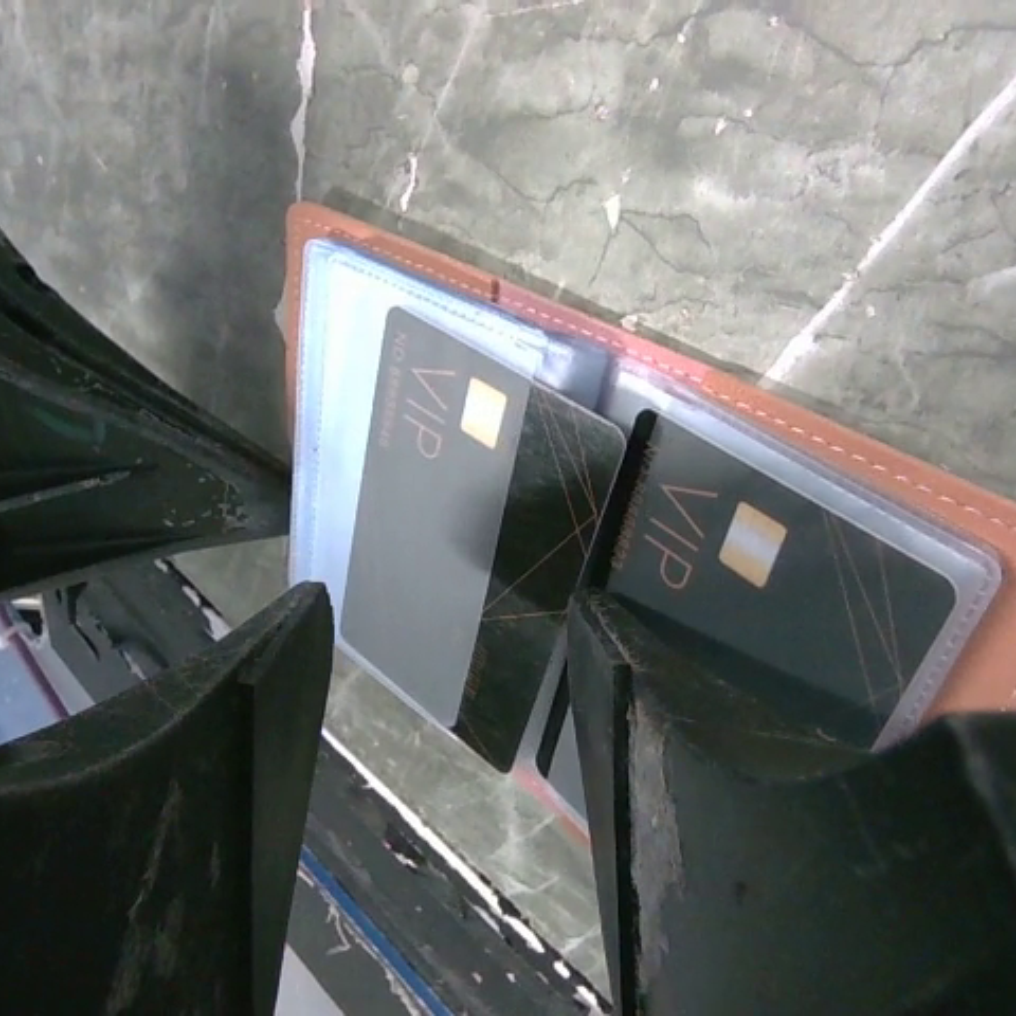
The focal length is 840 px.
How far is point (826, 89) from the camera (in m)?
0.105
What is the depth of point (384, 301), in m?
0.162
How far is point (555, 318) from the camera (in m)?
0.143
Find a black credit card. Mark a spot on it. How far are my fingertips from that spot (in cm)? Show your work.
Where the fingertips would meet: at (464, 596), depth ≈ 14.9 cm
Black credit card: at (826, 619), depth ≈ 11.7 cm
Forward = object depth - fingertip depth = 11.7 - 14.9 = -3.2 cm
Right of the fingertips ≈ 5.2 cm
Down from the fingertips ≈ 0.0 cm
Straight-line distance = √(forward² + right² + down²) = √((-3.2)² + 5.2² + 0.0²) = 6.1 cm
